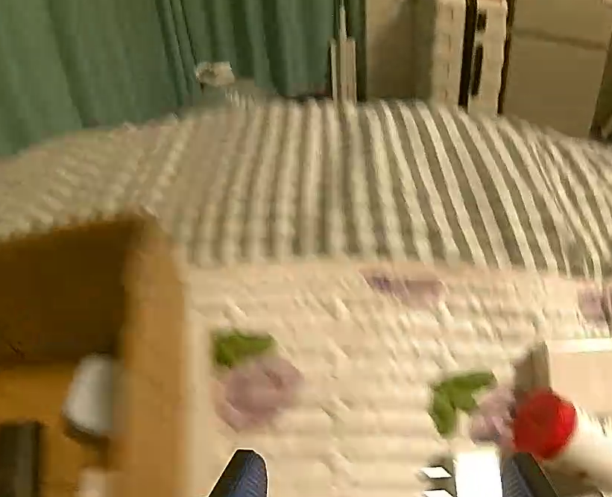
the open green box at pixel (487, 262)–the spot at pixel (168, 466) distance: can't see any open green box
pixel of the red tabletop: not in this picture
